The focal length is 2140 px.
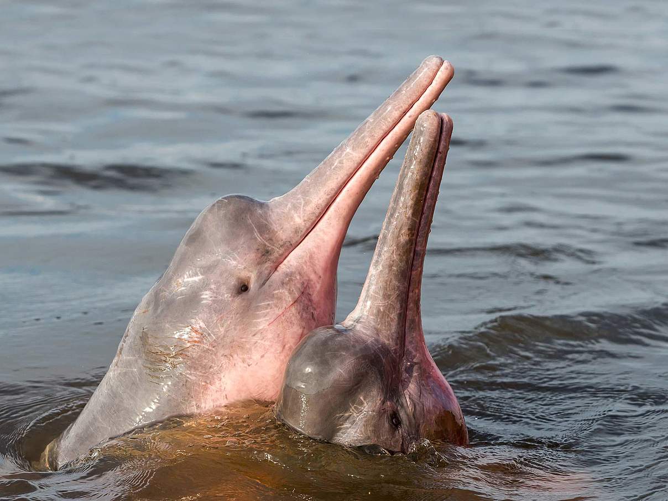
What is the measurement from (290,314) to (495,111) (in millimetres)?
20423

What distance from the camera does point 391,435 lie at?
29.2ft

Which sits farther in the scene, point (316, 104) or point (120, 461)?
point (316, 104)

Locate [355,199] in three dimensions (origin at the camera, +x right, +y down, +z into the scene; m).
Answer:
(0.10, -0.23, 9.53)

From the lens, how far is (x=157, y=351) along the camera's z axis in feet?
30.9

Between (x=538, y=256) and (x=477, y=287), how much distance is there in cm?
182

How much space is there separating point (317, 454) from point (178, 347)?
985mm

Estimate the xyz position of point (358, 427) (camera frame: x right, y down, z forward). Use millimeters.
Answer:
(100, 721, 8711)

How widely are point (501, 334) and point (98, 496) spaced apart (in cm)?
618

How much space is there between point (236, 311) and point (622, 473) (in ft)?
6.39

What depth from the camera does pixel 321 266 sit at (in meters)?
9.59

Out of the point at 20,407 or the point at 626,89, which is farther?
the point at 626,89

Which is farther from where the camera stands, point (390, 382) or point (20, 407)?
point (20, 407)

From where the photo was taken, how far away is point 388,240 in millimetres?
9055

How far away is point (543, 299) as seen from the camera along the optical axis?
1598 cm

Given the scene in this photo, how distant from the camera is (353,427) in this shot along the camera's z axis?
870cm

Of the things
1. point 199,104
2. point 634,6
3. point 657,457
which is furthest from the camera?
point 634,6

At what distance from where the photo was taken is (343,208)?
952 cm

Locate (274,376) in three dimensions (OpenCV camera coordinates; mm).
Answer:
(-265, 558, 9437)

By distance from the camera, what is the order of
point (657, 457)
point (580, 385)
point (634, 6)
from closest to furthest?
point (657, 457) → point (580, 385) → point (634, 6)

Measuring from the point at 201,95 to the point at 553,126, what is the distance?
529 cm

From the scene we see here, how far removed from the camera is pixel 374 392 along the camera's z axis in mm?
8766

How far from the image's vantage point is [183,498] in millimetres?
8437
